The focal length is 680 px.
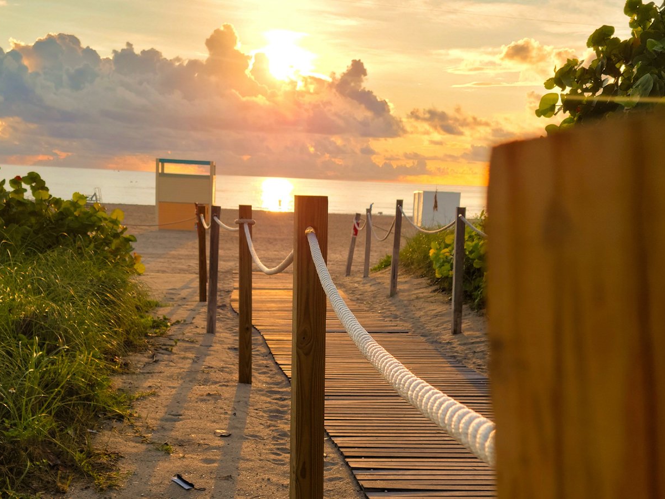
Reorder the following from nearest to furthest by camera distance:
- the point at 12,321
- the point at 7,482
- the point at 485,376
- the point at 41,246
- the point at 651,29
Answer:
the point at 7,482 → the point at 651,29 → the point at 12,321 → the point at 485,376 → the point at 41,246

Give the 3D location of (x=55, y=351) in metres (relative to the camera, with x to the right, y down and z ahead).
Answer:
(-1.82, 0.67, 4.49)

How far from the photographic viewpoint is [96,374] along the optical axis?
480cm

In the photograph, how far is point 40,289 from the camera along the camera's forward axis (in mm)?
5787

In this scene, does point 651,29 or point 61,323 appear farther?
point 61,323

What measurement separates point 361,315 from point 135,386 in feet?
12.8

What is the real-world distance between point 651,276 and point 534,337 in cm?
14

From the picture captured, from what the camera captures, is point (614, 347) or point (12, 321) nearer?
point (614, 347)

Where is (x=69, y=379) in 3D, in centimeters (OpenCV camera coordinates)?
(-168, 83, 437)

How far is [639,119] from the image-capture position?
0.49 meters

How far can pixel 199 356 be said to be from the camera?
634cm

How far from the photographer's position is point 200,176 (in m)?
21.1

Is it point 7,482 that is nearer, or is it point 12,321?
point 7,482

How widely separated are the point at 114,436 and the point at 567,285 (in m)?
4.11

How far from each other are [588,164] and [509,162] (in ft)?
0.36

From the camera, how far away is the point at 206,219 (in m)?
9.03

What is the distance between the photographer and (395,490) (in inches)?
144

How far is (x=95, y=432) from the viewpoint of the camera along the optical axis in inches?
164

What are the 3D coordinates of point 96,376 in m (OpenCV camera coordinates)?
(-1.63, 0.88, 4.74)

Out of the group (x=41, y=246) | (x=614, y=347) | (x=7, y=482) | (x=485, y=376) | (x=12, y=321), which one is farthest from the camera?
(x=41, y=246)

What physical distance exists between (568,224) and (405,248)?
12.1 m

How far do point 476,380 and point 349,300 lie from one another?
14.0 ft

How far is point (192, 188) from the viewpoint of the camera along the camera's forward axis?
68.9ft
